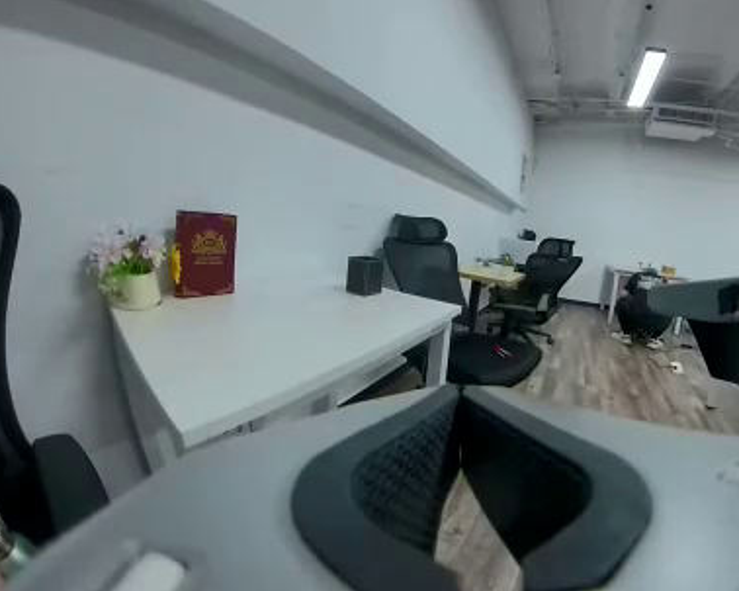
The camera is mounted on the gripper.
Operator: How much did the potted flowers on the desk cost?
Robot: I can't tell from the photo.
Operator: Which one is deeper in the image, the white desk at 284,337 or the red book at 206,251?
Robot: Comparing the white desk at 284,337 and the red book at 206,251, the more distant object is the red book.
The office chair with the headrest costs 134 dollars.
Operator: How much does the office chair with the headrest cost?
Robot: The office chair with the headrest costs 134 dollars.
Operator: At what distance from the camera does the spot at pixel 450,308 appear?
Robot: The camera depth at the spot at pixel 450,308 is 35.1in.
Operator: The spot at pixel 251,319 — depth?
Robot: The camera depth at the spot at pixel 251,319 is 27.3in.
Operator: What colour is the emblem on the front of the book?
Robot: Gold.
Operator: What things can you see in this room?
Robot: I can see desks, black office chairs, a potted flower arrangement, a book, a black box-shaped holder, a ceiling light and a person crouching in the background.
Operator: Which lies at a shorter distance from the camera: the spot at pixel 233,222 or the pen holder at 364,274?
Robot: The nearer to the camera, of the spot at pixel 233,222 and the pen holder at 364,274, is the spot at pixel 233,222.
